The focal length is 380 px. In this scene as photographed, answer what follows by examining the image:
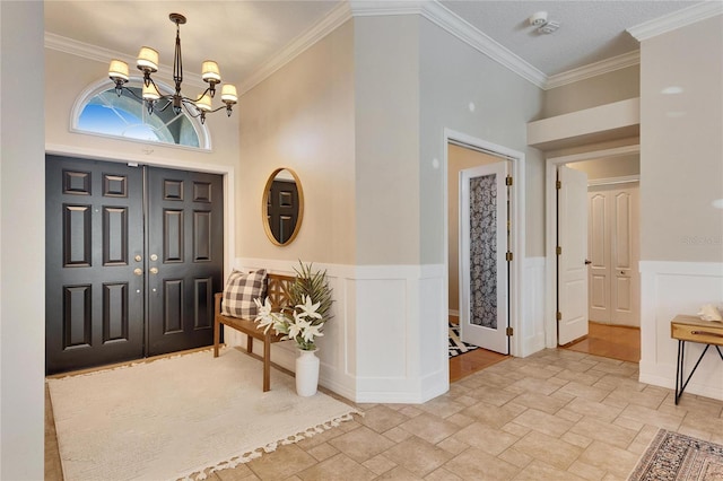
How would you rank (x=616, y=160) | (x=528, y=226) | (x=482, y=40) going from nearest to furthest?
(x=482, y=40), (x=528, y=226), (x=616, y=160)

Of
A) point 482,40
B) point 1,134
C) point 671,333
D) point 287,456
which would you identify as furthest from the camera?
point 482,40

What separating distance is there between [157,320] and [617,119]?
4.98 m

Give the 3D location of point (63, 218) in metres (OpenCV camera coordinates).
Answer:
(-2.77, -0.21, 3.54)

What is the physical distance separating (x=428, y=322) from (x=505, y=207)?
177 cm

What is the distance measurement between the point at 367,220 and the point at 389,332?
0.88m

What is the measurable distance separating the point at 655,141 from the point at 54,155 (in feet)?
17.4

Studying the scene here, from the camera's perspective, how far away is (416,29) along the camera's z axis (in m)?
2.89

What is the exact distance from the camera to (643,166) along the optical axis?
3271mm

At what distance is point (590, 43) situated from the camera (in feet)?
11.6

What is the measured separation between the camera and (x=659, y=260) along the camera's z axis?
3193 millimetres

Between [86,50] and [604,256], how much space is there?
6.88m

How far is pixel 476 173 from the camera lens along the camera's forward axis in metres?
4.40

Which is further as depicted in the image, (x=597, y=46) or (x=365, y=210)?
(x=597, y=46)

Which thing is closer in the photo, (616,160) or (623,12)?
(623,12)

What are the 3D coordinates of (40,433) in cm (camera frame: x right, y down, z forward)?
(-93, 56, 110)

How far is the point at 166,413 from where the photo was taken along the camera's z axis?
107 inches

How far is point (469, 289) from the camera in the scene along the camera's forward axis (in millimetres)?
4531

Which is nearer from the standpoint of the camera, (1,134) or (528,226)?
(1,134)

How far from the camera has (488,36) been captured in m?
3.42

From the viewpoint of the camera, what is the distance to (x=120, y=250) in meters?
3.83

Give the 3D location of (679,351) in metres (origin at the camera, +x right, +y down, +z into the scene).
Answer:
(2.45, 0.86, 2.92)

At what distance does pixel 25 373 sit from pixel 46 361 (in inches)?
127
